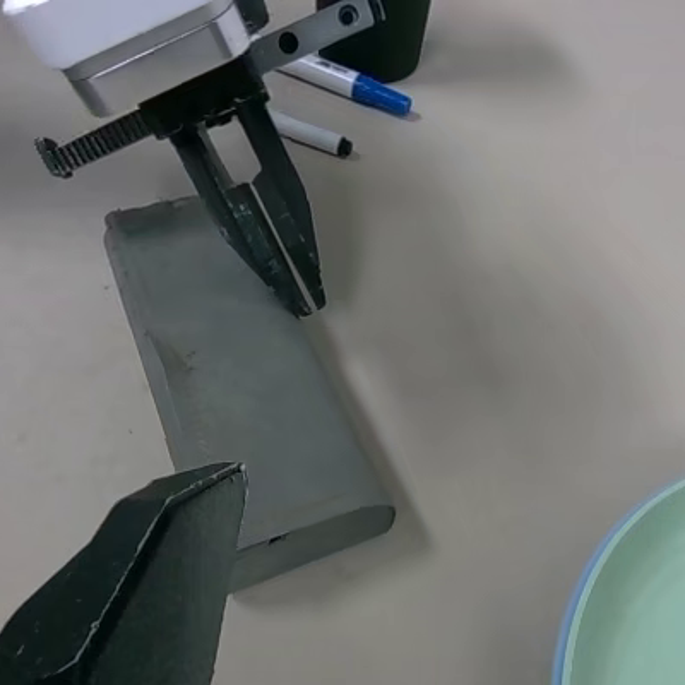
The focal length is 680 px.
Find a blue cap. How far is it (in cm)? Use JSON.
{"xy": [369, 93], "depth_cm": 34.0}
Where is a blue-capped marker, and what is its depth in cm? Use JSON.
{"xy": [319, 72], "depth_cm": 34.4}
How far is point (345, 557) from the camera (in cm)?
21.6
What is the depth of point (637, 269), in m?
0.308
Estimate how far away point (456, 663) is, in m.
0.200
